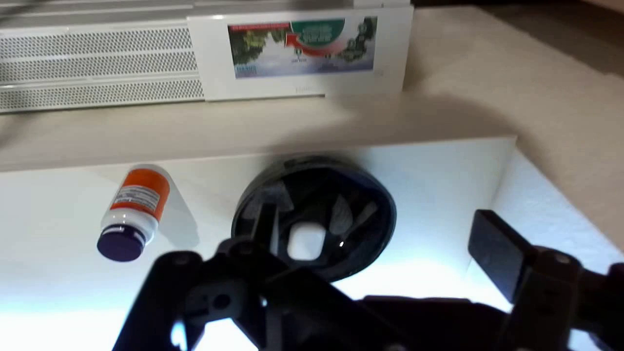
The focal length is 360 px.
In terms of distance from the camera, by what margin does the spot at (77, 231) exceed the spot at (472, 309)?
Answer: Approx. 13.7 inches
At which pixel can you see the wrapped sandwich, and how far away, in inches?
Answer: Not in the image
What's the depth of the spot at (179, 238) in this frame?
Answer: Approx. 18.3 inches
